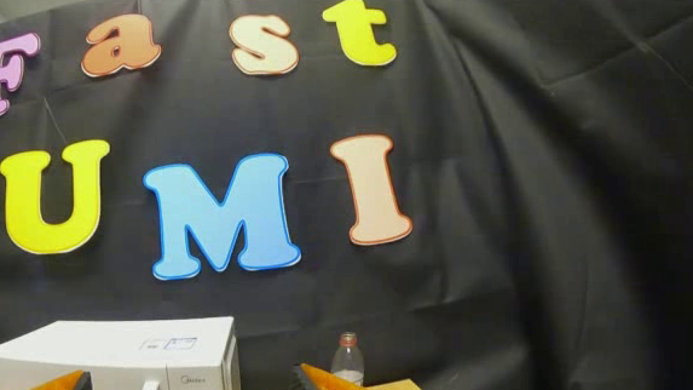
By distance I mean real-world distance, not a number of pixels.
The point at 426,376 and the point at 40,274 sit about 99.9cm from each other.
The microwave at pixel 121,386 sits 41.6cm from the camera.
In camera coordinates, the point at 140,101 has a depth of 86.4cm.
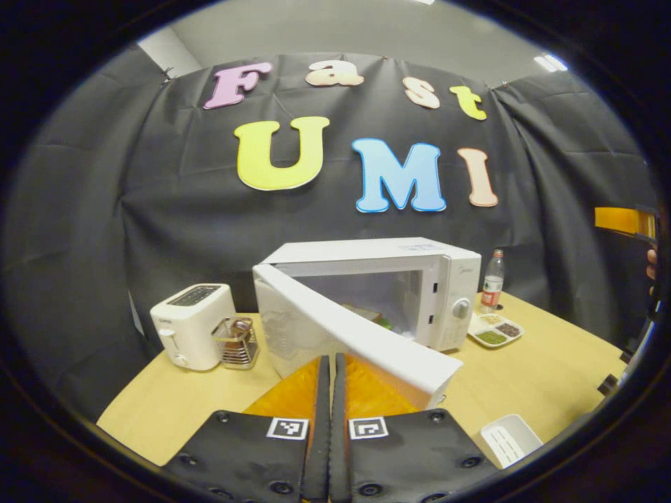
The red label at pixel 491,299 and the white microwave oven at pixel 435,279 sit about 38.7cm from each other.
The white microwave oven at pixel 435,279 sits 41.8cm from the camera.
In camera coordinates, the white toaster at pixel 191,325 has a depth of 37.2cm.
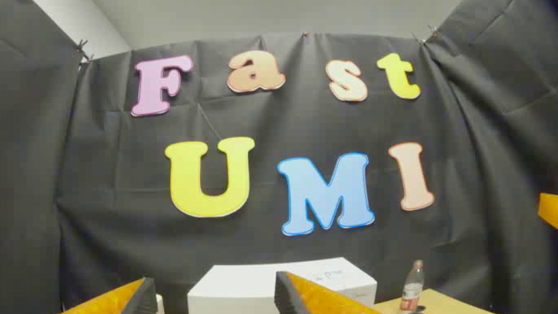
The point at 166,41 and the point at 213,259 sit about 280.7cm from each other.
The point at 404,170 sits 106.6cm from the camera.
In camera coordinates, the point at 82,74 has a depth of 100.8cm.
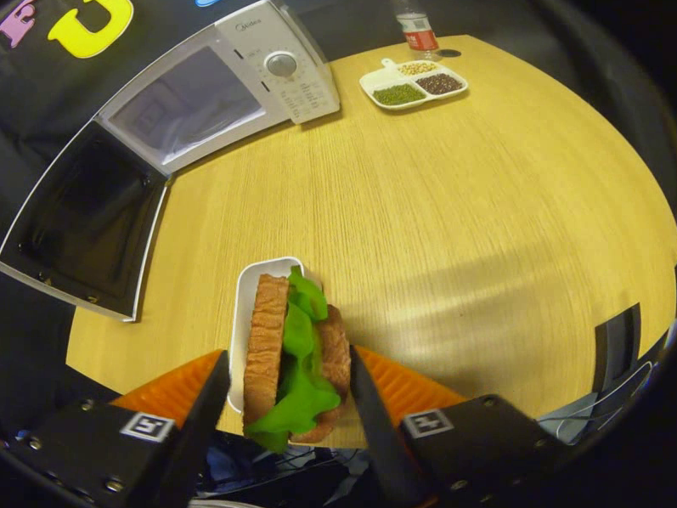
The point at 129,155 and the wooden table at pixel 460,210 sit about 54.7cm from each other.
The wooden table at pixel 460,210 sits 24.4cm from the camera.
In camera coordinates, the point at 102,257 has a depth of 29.0cm.
